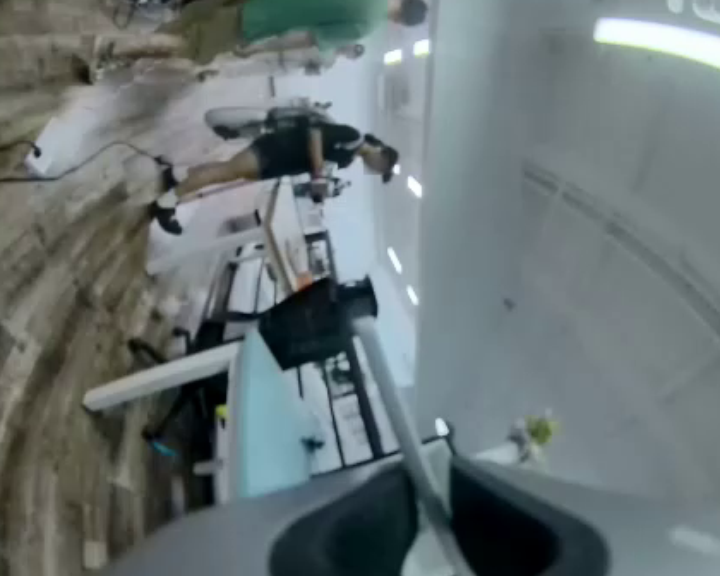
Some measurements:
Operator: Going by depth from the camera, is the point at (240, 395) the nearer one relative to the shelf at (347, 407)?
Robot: yes
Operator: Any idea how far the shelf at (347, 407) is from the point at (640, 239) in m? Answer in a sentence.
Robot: The 3D distance between the shelf at (347, 407) and the point at (640, 239) comes to 5.35 m.
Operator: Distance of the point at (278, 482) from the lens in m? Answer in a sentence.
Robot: The point at (278, 482) appears at a camera distance of 0.52 m.
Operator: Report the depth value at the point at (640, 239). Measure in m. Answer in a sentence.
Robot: Relative to the camera, the point at (640, 239) sits at a depth of 1.32 m.
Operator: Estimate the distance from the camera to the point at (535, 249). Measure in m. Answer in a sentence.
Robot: In this image, the depth of the point at (535, 249) is roughly 2.68 m.
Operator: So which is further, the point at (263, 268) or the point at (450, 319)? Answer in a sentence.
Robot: Between the point at (263, 268) and the point at (450, 319), the object deeper in the scene is the point at (450, 319).
